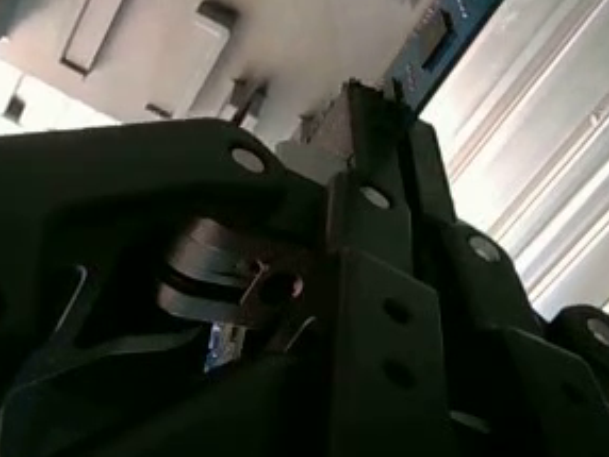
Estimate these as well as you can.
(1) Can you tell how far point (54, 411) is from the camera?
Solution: 9.5 cm
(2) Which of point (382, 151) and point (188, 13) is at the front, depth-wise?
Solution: Point (382, 151)
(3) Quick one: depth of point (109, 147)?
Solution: 10.6 cm
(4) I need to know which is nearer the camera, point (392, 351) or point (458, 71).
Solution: Point (392, 351)
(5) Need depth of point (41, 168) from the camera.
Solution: 9.7 cm
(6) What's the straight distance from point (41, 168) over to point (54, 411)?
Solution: 2.7 cm
